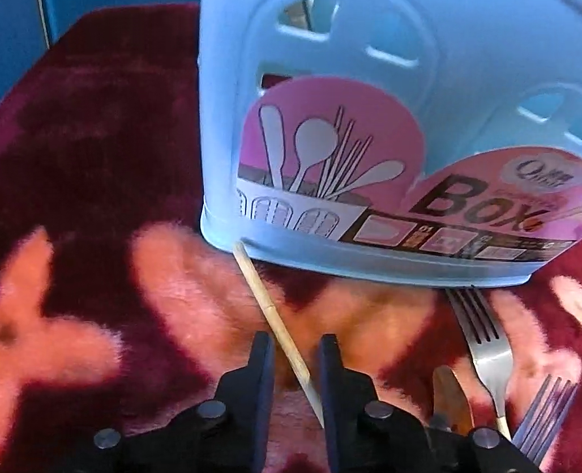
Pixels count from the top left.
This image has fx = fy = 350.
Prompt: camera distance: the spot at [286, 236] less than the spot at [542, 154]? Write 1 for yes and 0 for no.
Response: 0

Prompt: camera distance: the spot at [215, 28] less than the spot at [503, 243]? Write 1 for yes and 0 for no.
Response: 1

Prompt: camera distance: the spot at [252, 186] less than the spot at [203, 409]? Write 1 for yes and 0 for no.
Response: 0

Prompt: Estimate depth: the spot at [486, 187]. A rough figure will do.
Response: 4 inches

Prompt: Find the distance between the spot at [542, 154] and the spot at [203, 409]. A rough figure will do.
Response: 4 inches

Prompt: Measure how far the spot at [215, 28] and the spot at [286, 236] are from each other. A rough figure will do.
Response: 3 inches

